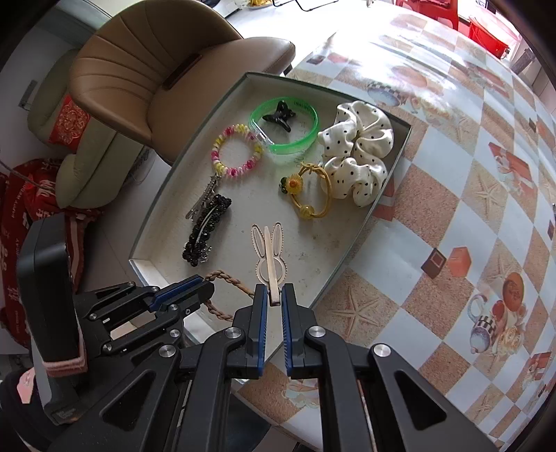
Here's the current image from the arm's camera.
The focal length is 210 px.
| the pale rabbit-shaped hair clip @ [269, 253] / the shallow cream tray @ [333, 239] distance | 8.3 cm. |
| point [191, 216] / point [434, 174] distance | 27.5 cm. |
| point [425, 338] / point [436, 276] distance | 6.2 cm. |
| point [287, 175] / point [211, 332] distance | 18.8 cm. |
